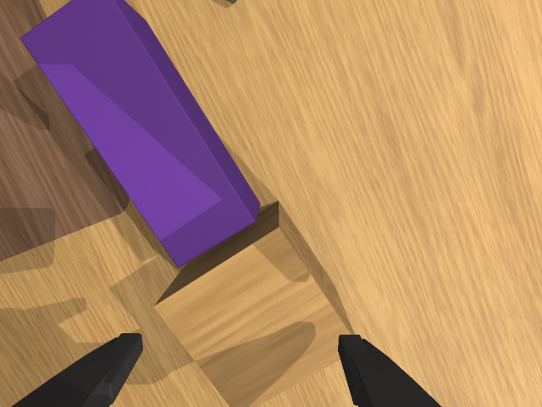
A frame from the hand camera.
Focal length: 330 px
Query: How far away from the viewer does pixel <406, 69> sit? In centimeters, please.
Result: 16.8 centimeters
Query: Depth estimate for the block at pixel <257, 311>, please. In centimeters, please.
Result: 12.9 centimeters
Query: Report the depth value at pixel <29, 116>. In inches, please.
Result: 6.9 inches
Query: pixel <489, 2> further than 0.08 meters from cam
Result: yes
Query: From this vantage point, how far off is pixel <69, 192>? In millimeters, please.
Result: 182 millimeters
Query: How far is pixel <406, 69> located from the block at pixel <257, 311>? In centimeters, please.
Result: 13.8 centimeters
